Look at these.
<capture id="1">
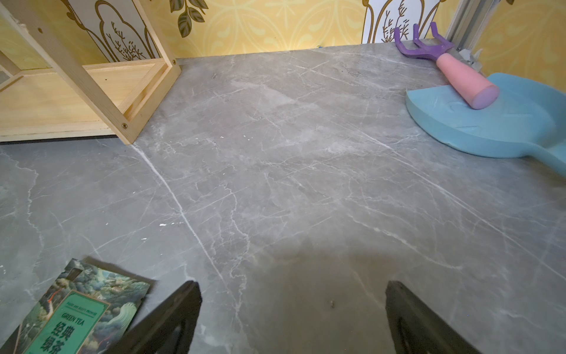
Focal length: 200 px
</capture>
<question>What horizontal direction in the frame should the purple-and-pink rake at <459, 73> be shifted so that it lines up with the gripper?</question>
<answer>left</answer>
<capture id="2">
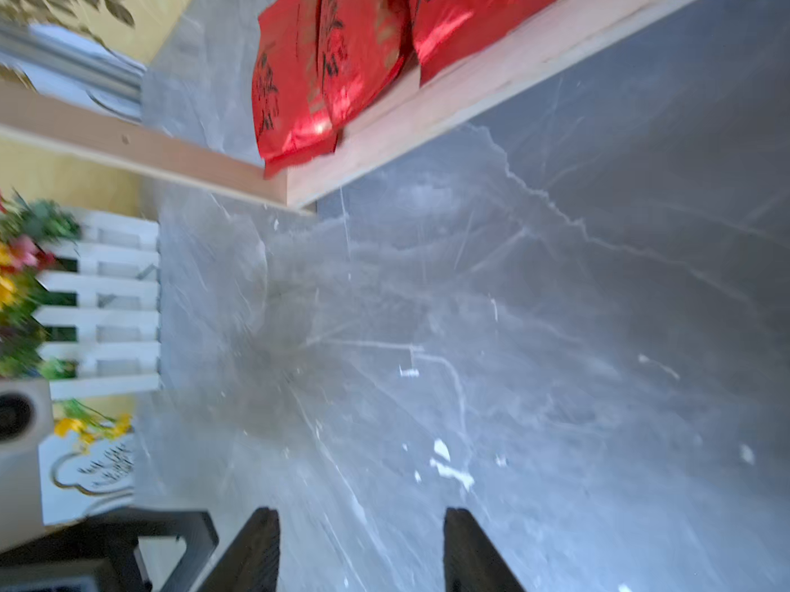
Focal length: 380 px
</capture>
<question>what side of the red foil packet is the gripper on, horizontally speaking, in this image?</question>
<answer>right</answer>
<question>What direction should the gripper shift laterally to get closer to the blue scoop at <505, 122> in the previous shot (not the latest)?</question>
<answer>right</answer>
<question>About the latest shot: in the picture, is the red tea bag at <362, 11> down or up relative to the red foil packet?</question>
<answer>up</answer>
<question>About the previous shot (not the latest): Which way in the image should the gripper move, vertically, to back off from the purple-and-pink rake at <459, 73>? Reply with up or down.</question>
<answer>down</answer>
